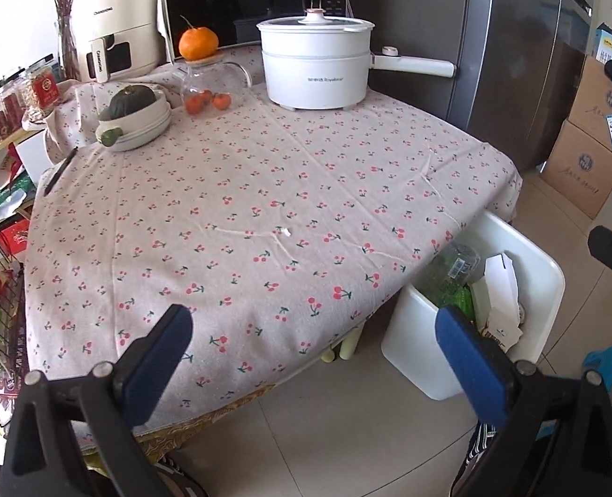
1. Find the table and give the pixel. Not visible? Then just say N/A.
(255, 194)
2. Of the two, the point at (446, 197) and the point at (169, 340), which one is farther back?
The point at (446, 197).
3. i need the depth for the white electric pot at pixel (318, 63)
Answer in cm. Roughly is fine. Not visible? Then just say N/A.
Roughly 43 cm from the viewpoint.
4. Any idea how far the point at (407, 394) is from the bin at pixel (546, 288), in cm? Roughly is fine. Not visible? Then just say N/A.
I'd say 32 cm.
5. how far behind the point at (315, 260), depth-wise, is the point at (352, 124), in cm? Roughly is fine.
by 20 cm
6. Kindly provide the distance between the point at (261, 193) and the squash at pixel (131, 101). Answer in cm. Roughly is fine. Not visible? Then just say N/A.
Looks like 35 cm.
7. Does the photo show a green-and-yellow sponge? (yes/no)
no
